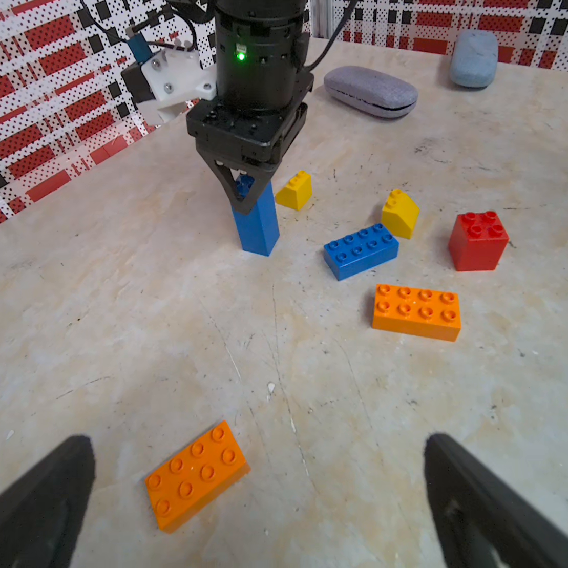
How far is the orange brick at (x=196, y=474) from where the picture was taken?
22.6 centimeters

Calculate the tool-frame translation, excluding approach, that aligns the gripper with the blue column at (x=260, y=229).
0.6 centimeters to the right / 4.4 centimeters down

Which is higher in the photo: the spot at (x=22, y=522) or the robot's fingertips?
the robot's fingertips

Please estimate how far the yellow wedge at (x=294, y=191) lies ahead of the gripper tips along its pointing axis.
31.7 centimeters

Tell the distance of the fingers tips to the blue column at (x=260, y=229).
25.9 centimeters

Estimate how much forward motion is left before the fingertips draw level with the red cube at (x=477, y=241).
20.3 centimeters

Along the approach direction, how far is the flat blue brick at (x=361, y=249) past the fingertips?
22.8 centimeters

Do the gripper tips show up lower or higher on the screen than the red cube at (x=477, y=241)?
lower

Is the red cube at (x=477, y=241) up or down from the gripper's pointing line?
down

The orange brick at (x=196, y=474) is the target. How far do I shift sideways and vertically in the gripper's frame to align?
3.8 centimeters to the left / 13.3 centimeters down

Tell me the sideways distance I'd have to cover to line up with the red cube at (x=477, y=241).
18.7 centimeters to the right

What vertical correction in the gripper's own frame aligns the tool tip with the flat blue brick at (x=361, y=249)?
5.2 centimeters down

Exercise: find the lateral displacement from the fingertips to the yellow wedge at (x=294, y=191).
4.5 centimeters to the right

